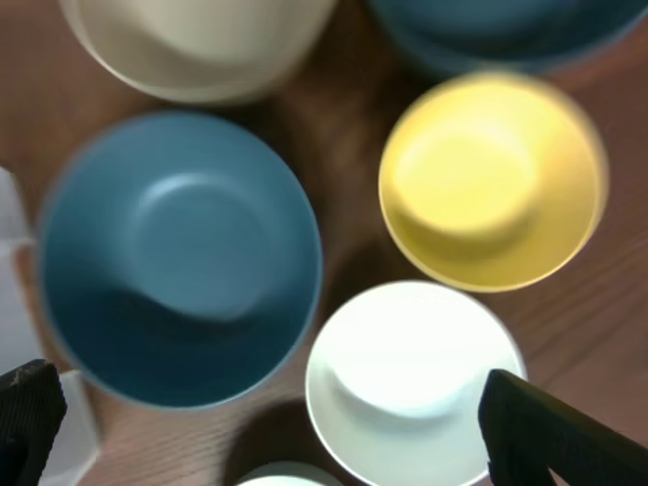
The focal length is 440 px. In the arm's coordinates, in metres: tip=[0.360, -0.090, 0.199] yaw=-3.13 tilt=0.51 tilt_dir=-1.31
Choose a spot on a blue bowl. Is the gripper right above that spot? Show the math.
Blue bowl: at (180, 254)
Where the gripper would land: (301, 323)
Offset right in the image ~ -0.091 m
Offset up in the image ~ 0.039 m
Image right, in the arm's axes = (cos(yaw), sin(yaw)) = (cos(-3.13), sin(-3.13)) = (-1.000, -0.012)
Image up, in the arm's axes = (-sin(yaw), cos(yaw)) = (0.012, -1.000)
Move = offset right * image right + offset up * image up = -0.091 * (-1.000, -0.012) + 0.039 * (0.012, -1.000) = (0.091, -0.038) m
Target = tip + move = (0.360, -0.090) + (0.091, -0.038) = (0.451, -0.128) m
Distance to move = sqrt(0.091**2 + (-0.038)**2) = 0.099 m
Lined up (within 0.02 m)? 0.099 >= 0.02, so no
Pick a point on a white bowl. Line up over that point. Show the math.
White bowl: at (411, 344)
Where the gripper would land: (301, 323)
Offset right in the image ~ 0.069 m
Offset up in the image ~ -0.020 m
Image right, in the arm's axes = (cos(yaw), sin(yaw)) = (cos(-3.13), sin(-3.13)) = (-1.000, -0.012)
Image up, in the arm's axes = (-sin(yaw), cos(yaw)) = (0.012, -1.000)
Move = offset right * image right + offset up * image up = 0.069 * (-1.000, -0.012) + (-0.020) * (0.012, -1.000) = (-0.069, 0.019) m
Target = tip + move = (0.360, -0.090) + (-0.069, 0.019) = (0.291, -0.071) m
Distance to move = sqrt((-0.069)**2 + 0.019**2) = 0.072 m
Lined up before the move (within 0.02 m)? 0.072 >= 0.02, so no
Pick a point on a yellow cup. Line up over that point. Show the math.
Yellow cup: at (494, 164)
Where the gripper would land: (301, 323)
Offset right in the image ~ 0.121 m
Offset up in the image ~ 0.098 m
Image right, in the arm's axes = (cos(yaw), sin(yaw)) = (cos(-3.13), sin(-3.13)) = (-1.000, -0.012)
Image up, in the arm's axes = (-sin(yaw), cos(yaw)) = (0.012, -1.000)
Move = offset right * image right + offset up * image up = 0.121 * (-1.000, -0.012) + 0.098 * (0.012, -1.000) = (-0.120, -0.099) m
Target = tip + move = (0.360, -0.090) + (-0.120, -0.099) = (0.240, -0.189) m
Distance to move = sqrt((-0.120)**2 + (-0.099)**2) = 0.156 m
Lined up before the move (within 0.02 m)? 0.156 >= 0.02, so no
